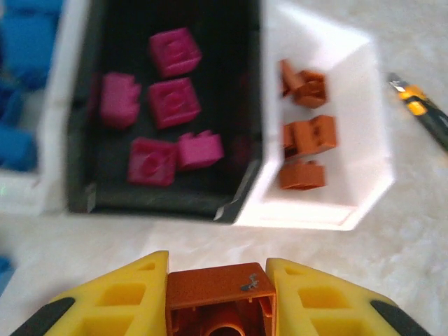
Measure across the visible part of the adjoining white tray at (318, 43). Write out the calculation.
Actual size ≈ 18.2 cm
Edge pixels: (312, 228), (337, 23)
Apparent size = √((337 - 312)² + (228 - 23)²) = 207 px
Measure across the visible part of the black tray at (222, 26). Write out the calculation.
Actual size ≈ 11.7 cm
Edge pixels: (71, 111), (260, 111)
Apparent size = 260 - 71 = 189 px
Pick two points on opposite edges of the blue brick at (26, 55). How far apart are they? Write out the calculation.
Actual size ≈ 4.8 cm
Edge pixels: (26, 85), (28, 16)
Apparent size = √((28 - 26)² + (85 - 16)²) = 69 px
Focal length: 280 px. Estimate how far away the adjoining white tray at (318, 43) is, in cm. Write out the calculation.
Distance = focal length × actual size / apparent size = 280 × 18.2 / 207 = 24.6 cm
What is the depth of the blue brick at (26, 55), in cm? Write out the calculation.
Distance = focal length × actual size / apparent size = 280 × 4.8 / 69 = 19.5 cm
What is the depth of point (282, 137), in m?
0.251
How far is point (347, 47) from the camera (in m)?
0.261
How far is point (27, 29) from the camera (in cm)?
19.0
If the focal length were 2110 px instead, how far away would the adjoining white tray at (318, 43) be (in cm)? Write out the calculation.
Distance = focal length × actual size / apparent size = 2110 × 18.2 / 207 = 185.5 cm
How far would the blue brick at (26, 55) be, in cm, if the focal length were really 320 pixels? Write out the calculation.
Distance = focal length × actual size / apparent size = 320 × 4.8 / 69 = 22.3 cm
